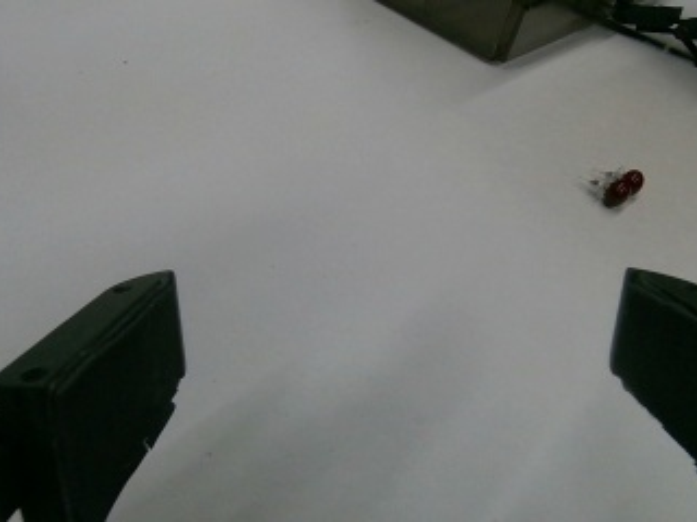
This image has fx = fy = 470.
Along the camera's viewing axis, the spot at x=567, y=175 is 21 cm out.
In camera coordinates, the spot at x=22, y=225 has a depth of 16 cm.
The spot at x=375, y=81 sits 24 cm from the camera.
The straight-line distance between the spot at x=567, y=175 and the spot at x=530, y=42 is 12 cm.
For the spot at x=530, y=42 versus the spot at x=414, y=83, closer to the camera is the spot at x=414, y=83.
